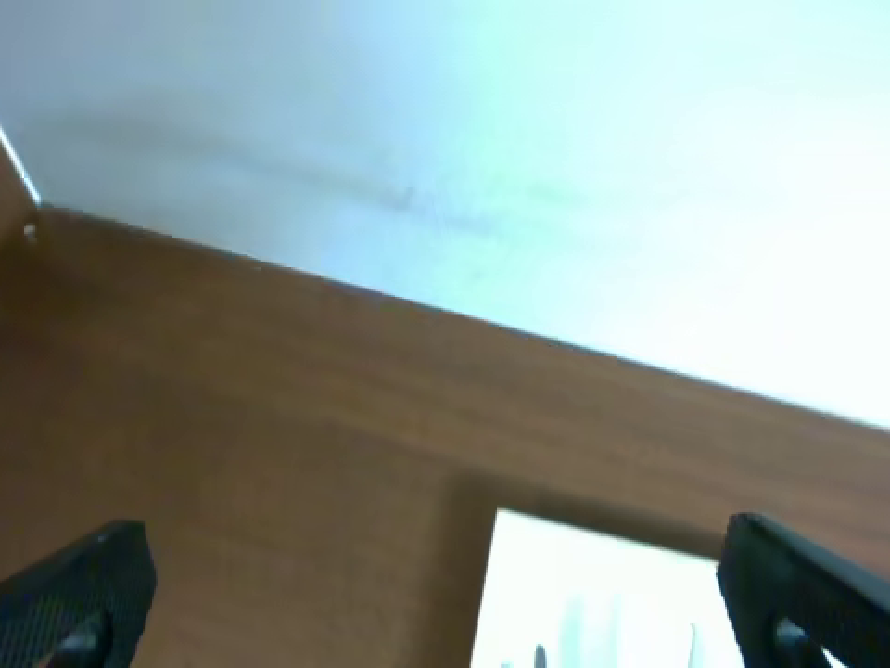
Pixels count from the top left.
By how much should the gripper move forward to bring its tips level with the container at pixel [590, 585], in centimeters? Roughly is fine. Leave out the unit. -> 25
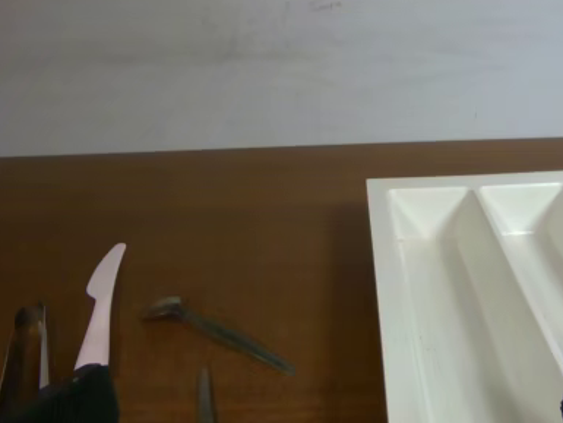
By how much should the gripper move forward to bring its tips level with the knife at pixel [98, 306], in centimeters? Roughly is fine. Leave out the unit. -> 23
